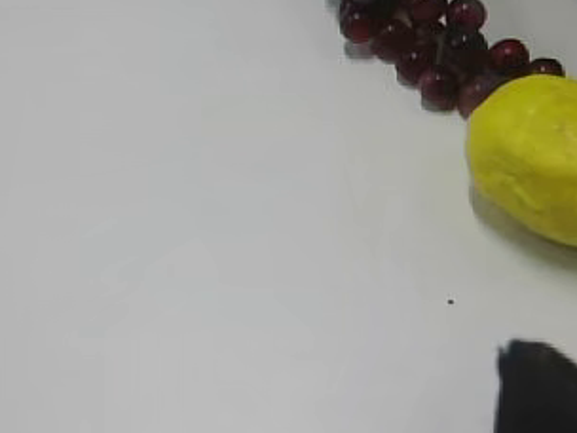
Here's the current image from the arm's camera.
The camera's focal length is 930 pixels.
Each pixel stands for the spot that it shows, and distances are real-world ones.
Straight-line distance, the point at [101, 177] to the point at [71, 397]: 4.3 inches.
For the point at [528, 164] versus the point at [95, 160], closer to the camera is the point at [528, 164].
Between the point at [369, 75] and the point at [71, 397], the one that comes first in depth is the point at [71, 397].
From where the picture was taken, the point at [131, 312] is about 15.2 inches away.
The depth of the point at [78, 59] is 18.7 inches.
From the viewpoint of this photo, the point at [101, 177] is 16.9 inches away.
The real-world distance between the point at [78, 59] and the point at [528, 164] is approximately 9.3 inches.
